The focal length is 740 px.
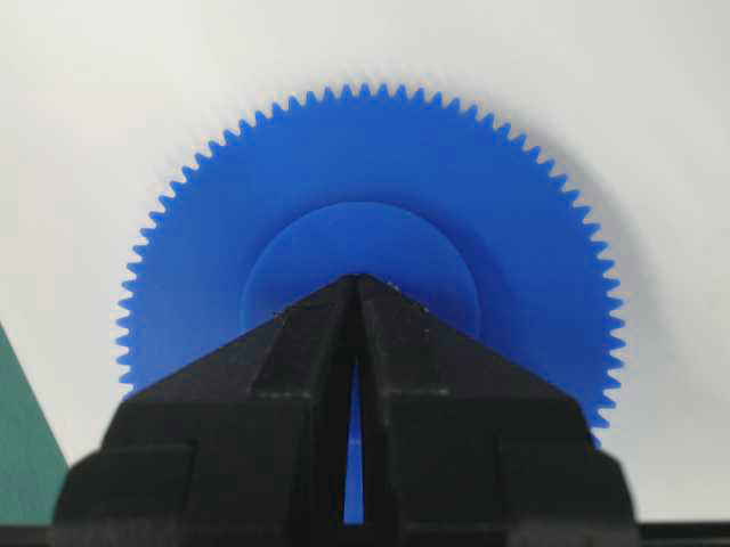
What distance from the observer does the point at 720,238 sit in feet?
0.571

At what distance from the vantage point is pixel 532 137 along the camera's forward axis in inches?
7.09

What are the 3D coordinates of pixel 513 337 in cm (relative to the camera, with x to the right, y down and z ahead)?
(3.5, 1.2, 16.8)

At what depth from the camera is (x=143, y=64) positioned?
19.7 centimetres

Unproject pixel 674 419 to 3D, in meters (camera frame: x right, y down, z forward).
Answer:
(0.074, 0.032, 0.174)

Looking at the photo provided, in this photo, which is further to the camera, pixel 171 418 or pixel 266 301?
pixel 266 301

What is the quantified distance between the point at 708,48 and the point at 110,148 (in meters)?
0.152

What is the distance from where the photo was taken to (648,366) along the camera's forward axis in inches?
6.92

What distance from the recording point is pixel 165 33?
0.197 m

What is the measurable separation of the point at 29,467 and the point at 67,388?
2.6cm

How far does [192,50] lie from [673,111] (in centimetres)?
12.2

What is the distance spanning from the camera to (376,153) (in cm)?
17.1

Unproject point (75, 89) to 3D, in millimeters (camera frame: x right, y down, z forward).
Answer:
(-77, -53, 201)

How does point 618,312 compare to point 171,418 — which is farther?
point 618,312

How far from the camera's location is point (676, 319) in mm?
175

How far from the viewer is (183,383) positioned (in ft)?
0.297

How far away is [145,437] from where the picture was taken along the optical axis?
0.076 metres

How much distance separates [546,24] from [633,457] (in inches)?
4.19

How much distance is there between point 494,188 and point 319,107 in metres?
0.045

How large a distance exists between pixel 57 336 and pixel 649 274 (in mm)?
151
